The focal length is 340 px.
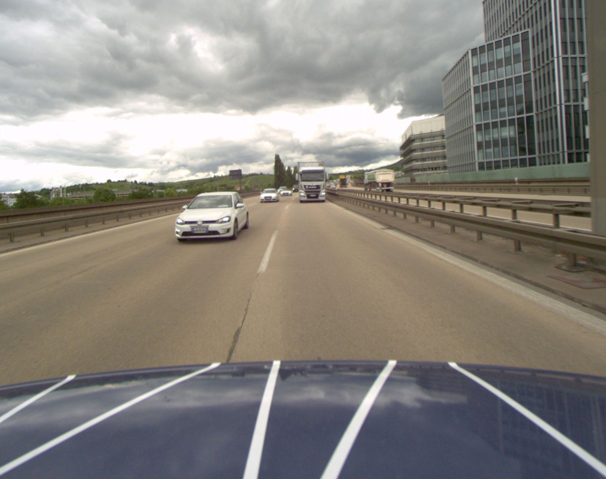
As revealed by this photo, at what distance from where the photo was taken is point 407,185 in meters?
60.4

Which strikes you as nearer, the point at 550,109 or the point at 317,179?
the point at 317,179

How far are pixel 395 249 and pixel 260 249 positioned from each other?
345 cm

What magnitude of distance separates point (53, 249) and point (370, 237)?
9653mm

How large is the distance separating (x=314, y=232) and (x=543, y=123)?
7557 centimetres

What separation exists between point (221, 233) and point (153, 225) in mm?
8557

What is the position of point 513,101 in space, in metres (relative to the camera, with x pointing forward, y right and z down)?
(71.33, 43.39, -28.94)

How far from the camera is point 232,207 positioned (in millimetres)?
10567

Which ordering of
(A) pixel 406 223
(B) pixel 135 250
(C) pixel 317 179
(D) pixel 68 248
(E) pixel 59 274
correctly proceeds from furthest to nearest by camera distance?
(C) pixel 317 179
(A) pixel 406 223
(D) pixel 68 248
(B) pixel 135 250
(E) pixel 59 274

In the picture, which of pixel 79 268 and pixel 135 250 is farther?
pixel 135 250

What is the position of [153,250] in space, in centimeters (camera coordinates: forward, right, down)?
(948, -427, 30)

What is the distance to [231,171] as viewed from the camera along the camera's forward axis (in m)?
55.8

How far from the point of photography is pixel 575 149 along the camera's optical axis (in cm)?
6277

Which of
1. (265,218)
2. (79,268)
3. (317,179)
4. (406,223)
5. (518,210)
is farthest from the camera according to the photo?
(317,179)

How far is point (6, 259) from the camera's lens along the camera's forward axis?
868 cm

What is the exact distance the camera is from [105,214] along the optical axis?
49.3 feet

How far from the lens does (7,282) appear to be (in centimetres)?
651

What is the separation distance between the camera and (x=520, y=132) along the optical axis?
71.8 meters

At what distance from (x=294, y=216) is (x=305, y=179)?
14821 mm

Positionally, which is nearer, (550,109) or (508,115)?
(550,109)

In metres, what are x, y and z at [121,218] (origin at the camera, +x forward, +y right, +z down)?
(19.01, -10.55, -1.21)

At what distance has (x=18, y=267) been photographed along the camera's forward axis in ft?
25.6

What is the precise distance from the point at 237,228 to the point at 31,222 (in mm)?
8520
